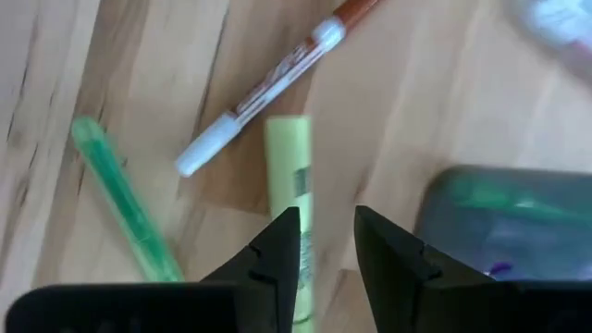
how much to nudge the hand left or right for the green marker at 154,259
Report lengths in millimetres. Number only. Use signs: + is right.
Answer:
-74
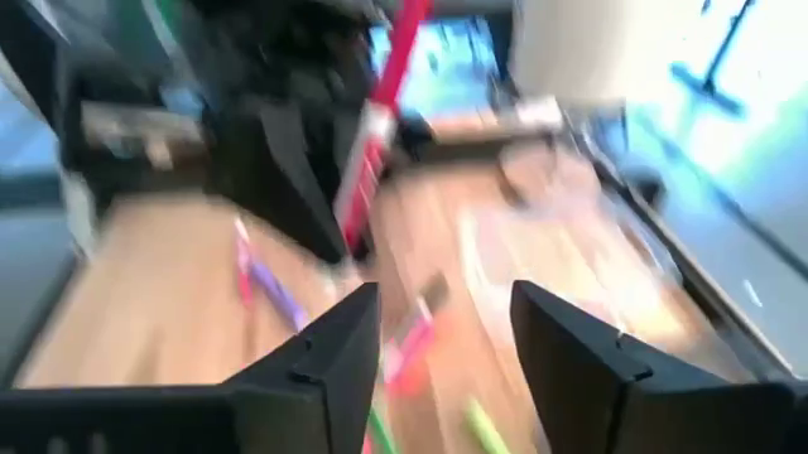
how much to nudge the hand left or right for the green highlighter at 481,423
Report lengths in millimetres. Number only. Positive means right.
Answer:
50
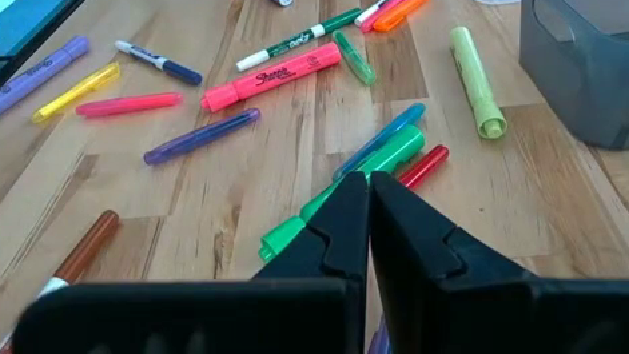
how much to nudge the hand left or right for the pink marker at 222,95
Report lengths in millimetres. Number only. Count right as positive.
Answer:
-97
